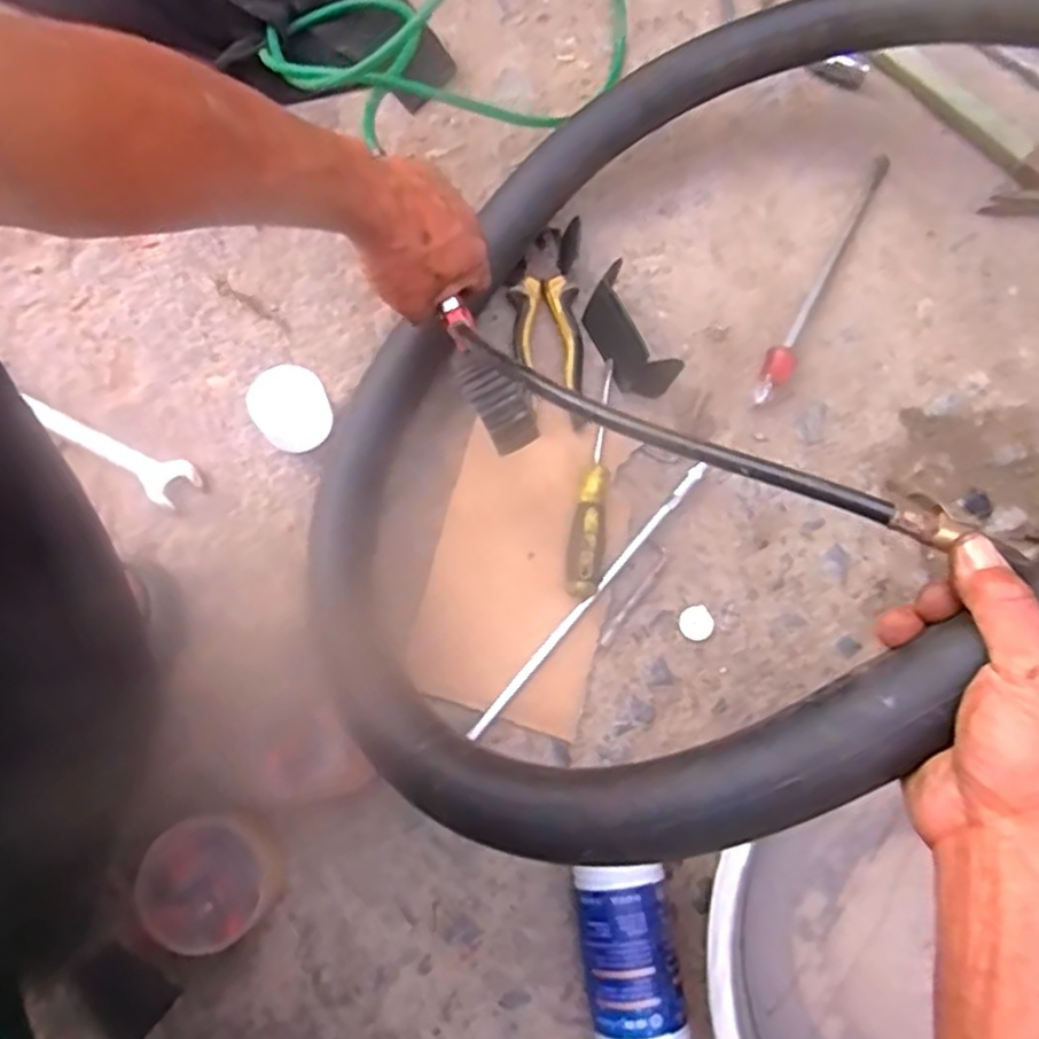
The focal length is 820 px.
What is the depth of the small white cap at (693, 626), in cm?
64.0
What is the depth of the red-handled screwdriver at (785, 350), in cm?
71.3
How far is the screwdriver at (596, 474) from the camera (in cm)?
64.6
